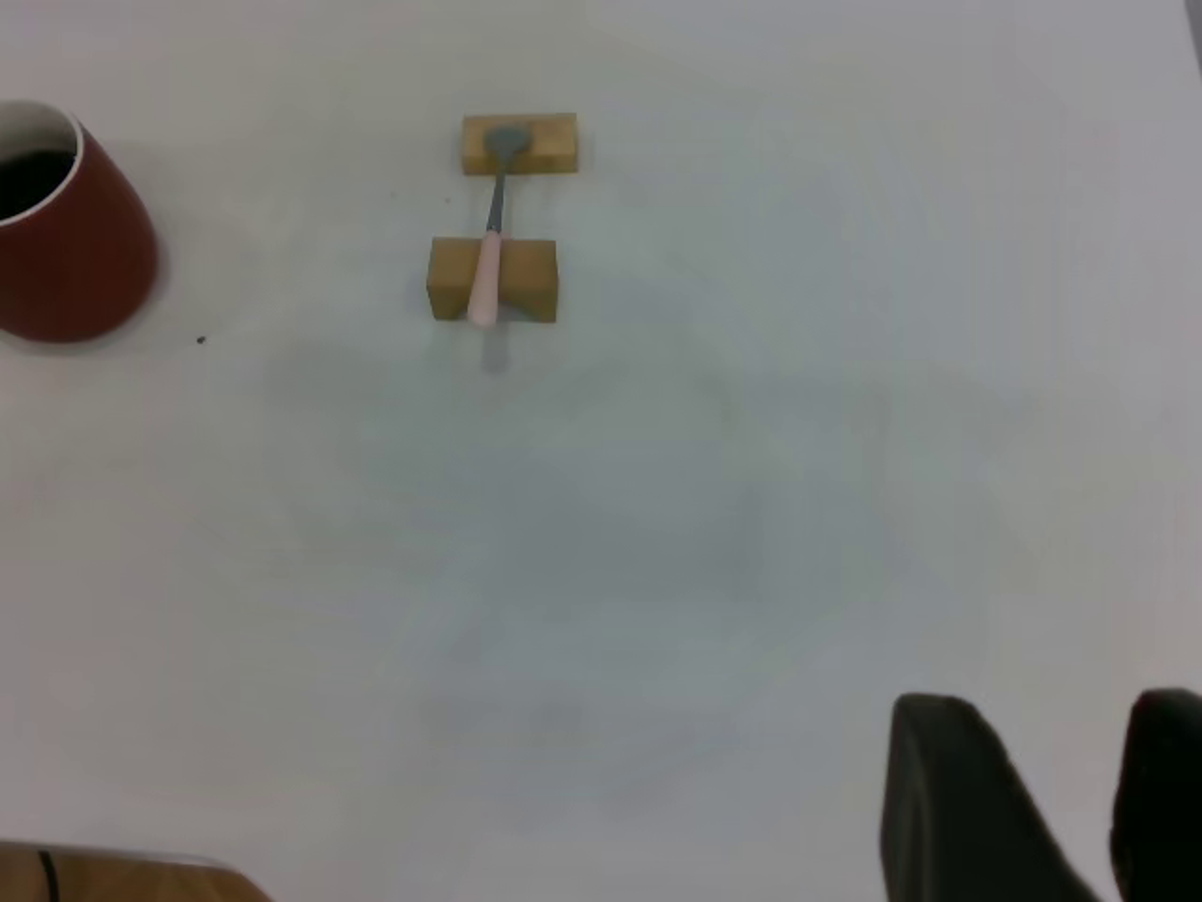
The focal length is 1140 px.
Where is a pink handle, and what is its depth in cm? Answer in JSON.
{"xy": [485, 290], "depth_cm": 53.7}
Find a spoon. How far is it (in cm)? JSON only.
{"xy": [508, 141], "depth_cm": 60.1}
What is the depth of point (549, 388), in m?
0.55
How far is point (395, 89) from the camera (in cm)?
64.0
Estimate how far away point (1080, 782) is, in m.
0.46
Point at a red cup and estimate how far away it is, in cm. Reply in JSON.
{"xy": [77, 233], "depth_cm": 52.3}
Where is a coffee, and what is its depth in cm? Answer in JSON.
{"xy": [30, 177], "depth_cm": 57.1}
